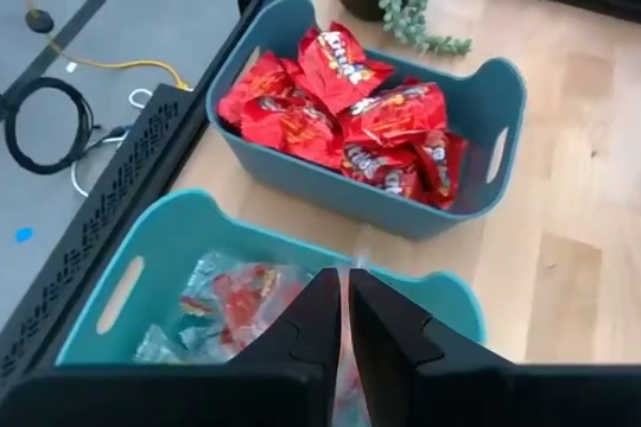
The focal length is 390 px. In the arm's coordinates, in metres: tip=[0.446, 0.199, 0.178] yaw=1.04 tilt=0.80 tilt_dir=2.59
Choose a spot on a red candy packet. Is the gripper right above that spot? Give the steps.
Red candy packet: pixel (341, 76)
Spot straight below the gripper: (326, 356)
Gap right in the picture ~ 0.010 m
Gap up in the picture ~ 0.188 m
Picture right, in the arm's axes = (cos(yaw), sin(yaw)) = (cos(1.04), sin(1.04)) = (0.506, 0.862)
Picture up, in the arm's axes = (-sin(yaw), cos(yaw)) = (-0.862, 0.506)
Move = gap right * picture right + gap up * picture up = 0.010 * (0.506, 0.862) + 0.188 * (-0.862, 0.506) = (-0.157, 0.104) m
Goal = tip + move = (0.446, 0.199) + (-0.157, 0.104) = (0.289, 0.303) m
Length of the move = sqrt((-0.157)**2 + 0.104**2) = 0.188 m
Lined up (within 0.02 m)? 0.188 >= 0.02, so no
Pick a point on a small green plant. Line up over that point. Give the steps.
Small green plant: pixel (423, 39)
Spot straight below the gripper: (326, 356)
Gap right in the picture ~ 0.097 m
Gap up in the picture ~ 0.291 m
Picture right, in the arm's axes = (cos(yaw), sin(yaw)) = (cos(1.04), sin(1.04)) = (0.506, 0.862)
Picture up, in the arm's axes = (-sin(yaw), cos(yaw)) = (-0.862, 0.506)
Move = gap right * picture right + gap up * picture up = 0.097 * (0.506, 0.862) + 0.291 * (-0.862, 0.506) = (-0.202, 0.231) m
Goal = tip + move = (0.446, 0.199) + (-0.202, 0.231) = (0.244, 0.430) m
Length of the move = sqrt((-0.202)**2 + 0.231**2) = 0.307 m
Lined up before the move (within 0.02 m)? 0.307 >= 0.02, so no
